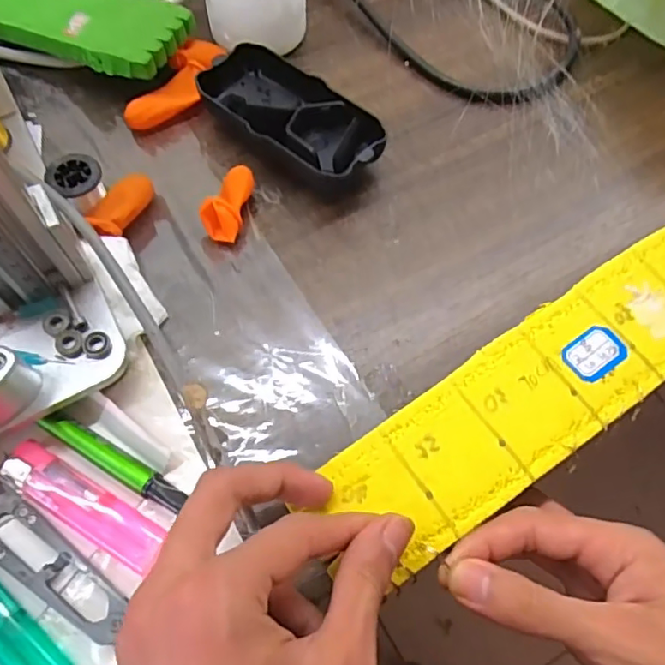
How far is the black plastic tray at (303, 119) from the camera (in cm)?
32.4
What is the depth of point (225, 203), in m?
0.295
